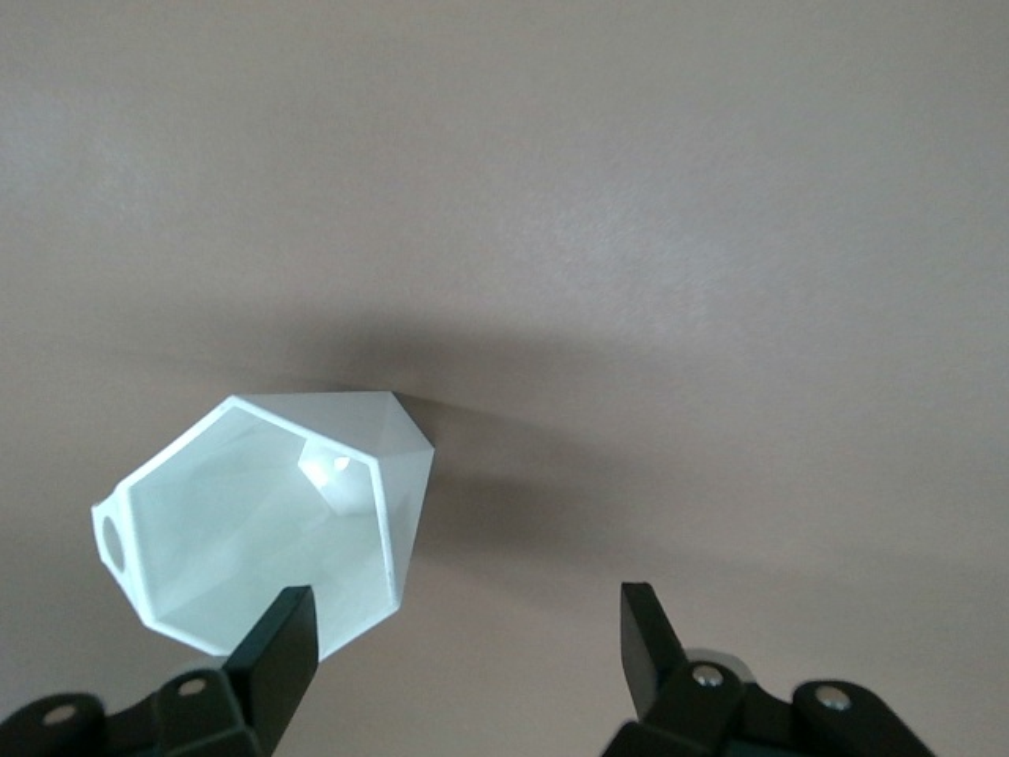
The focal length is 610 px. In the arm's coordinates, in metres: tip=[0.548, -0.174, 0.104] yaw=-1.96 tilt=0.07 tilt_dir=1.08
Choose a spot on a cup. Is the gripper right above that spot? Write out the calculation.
Cup: pixel (268, 530)
Going straight down, the gripper lands at: (499, 488)
Gap right in the image ≈ -0.086 m
Gap up in the image ≈ -0.004 m
Image right, in the arm's axes = (cos(yaw), sin(yaw)) = (cos(-1.96), sin(-1.96)) = (-0.379, -0.925)
Image up, in the arm's axes = (-sin(yaw), cos(yaw)) = (0.925, -0.379)
Move = gap right × image right + gap up × image up = -0.086 × (-0.379, -0.925) + (-0.004) × (0.925, -0.379) = (0.029, 0.081) m
Goal = tip + move = (0.548, -0.174) + (0.029, 0.081) = (0.577, -0.093) m
Distance to move = √(0.029² + 0.081²) = 0.086 m
Lined up (within 0.02 m)? 0.086 ≥ 0.02, so no
